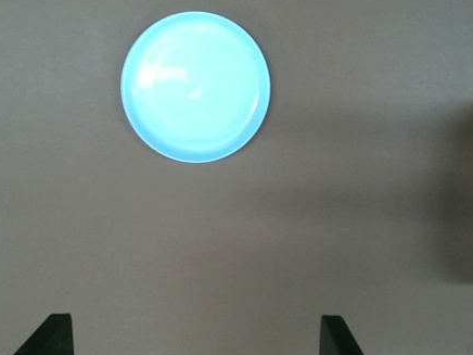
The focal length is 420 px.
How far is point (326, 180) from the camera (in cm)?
56.7
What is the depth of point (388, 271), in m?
0.59
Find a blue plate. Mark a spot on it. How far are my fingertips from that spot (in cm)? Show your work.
Where the fingertips would meet: pixel (196, 338), depth ≈ 16.4 cm
Blue plate: pixel (195, 76), depth ≈ 53.6 cm
Ahead = object depth - fingertip depth = 53.6 - 16.4 = 37.2 cm
Right of the fingertips ≈ -2.4 cm
Down from the fingertips ≈ -19.3 cm
Total distance = √(ahead² + right² + down²) = √(37.2² + (-2.4)² + (-19.3)²) = 42.0 cm
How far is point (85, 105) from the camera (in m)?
0.55
